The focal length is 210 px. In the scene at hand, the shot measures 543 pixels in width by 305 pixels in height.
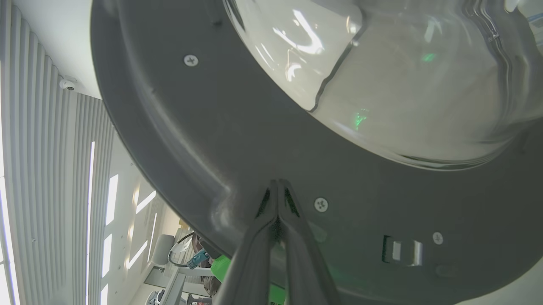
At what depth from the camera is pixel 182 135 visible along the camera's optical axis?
0.119 metres

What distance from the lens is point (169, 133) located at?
11.8 cm

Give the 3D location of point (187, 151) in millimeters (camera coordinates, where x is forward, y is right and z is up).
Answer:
(119, -47, 1)

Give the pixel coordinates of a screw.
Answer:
[320, 205]

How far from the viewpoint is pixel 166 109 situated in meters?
0.121

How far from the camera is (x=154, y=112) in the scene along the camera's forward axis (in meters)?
0.119

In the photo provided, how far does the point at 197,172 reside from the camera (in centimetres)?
11.9

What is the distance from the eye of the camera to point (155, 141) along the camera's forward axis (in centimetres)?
11.8

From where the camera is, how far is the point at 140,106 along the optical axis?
0.395ft

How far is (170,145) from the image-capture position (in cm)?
11.9
